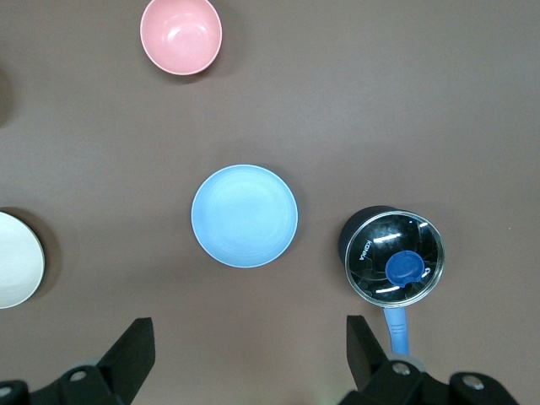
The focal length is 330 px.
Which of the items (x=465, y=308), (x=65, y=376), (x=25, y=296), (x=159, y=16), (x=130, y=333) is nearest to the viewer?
(x=65, y=376)

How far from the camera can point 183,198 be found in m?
0.633

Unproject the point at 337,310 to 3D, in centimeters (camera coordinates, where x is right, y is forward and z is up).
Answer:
(13.2, 66.3, -21.6)

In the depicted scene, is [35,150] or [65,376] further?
[35,150]

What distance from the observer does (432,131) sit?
1.994 ft

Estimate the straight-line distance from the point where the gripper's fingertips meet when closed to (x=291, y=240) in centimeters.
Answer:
45.3

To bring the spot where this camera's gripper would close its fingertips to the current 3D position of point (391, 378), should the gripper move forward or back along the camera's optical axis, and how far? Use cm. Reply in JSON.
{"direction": "back", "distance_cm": 6.4}

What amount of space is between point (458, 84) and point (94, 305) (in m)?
0.827

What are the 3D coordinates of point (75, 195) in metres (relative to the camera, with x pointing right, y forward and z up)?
(-0.383, 0.632, 0.017)

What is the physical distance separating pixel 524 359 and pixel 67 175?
99.4cm

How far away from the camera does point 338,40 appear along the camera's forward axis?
58.5 centimetres

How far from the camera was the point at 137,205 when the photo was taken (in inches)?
24.97

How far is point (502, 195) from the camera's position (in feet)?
2.047

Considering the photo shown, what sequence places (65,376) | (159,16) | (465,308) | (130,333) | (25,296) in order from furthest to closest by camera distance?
1. (465,308)
2. (25,296)
3. (159,16)
4. (130,333)
5. (65,376)

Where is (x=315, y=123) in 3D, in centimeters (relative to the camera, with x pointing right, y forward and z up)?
(8.2, 60.9, 15.0)

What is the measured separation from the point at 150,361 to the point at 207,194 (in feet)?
1.578

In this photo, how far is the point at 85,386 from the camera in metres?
0.098

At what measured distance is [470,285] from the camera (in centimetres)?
65.2

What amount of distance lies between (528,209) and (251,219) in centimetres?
53.7

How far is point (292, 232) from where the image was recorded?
0.618 meters

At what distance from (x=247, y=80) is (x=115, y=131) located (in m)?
0.267

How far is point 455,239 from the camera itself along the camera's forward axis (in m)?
0.638

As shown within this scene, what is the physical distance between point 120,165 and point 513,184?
75.5 centimetres

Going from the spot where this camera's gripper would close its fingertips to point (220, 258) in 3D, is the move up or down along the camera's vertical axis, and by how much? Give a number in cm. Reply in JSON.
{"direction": "down", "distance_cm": 4.5}

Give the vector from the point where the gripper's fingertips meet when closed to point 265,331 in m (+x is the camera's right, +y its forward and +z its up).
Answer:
(-0.003, 0.506, -0.202)

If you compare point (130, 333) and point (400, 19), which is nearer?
point (130, 333)
